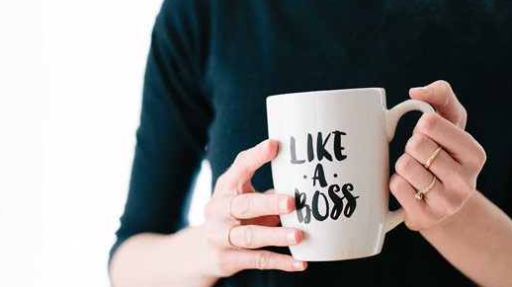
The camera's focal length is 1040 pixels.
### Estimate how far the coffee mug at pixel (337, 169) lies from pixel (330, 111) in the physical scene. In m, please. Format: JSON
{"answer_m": 0.041}

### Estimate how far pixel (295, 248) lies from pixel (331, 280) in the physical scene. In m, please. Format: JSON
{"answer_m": 0.105}

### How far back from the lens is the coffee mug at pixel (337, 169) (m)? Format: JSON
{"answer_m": 0.724}

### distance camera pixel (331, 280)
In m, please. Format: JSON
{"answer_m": 0.846}

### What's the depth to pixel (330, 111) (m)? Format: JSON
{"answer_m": 0.720}

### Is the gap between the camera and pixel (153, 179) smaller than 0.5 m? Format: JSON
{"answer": false}

